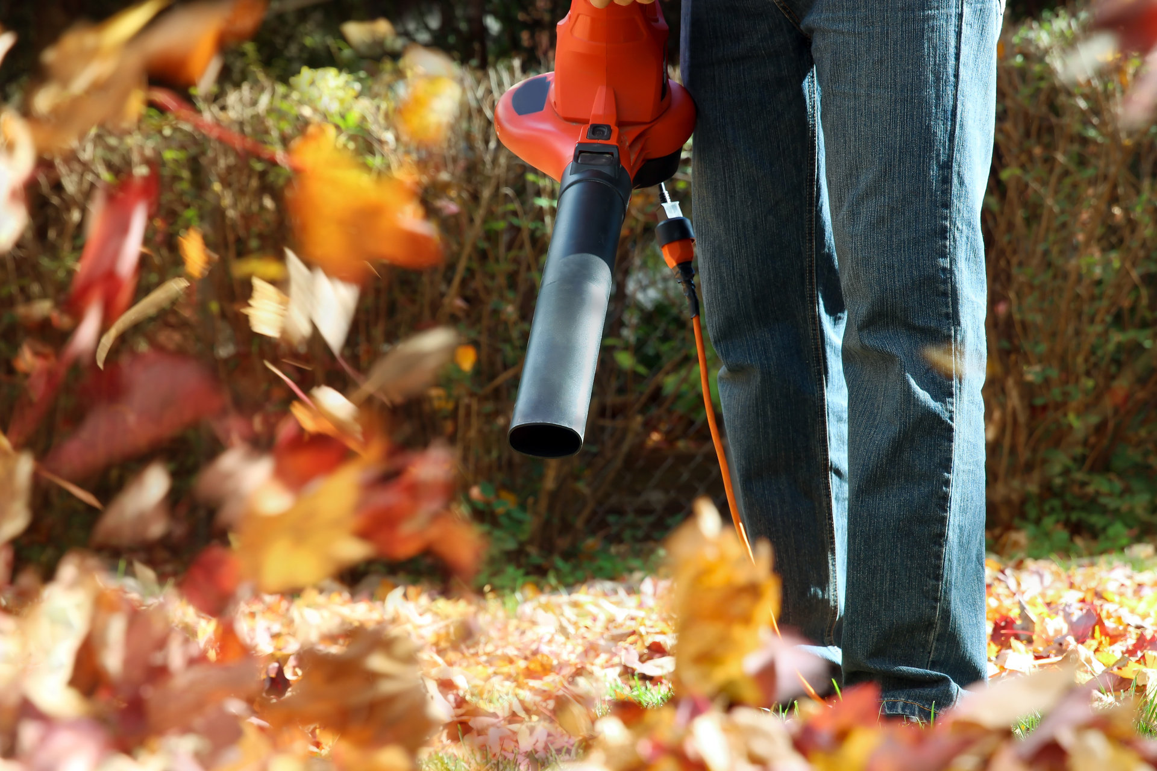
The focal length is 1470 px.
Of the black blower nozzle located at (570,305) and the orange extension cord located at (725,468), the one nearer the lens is the black blower nozzle.
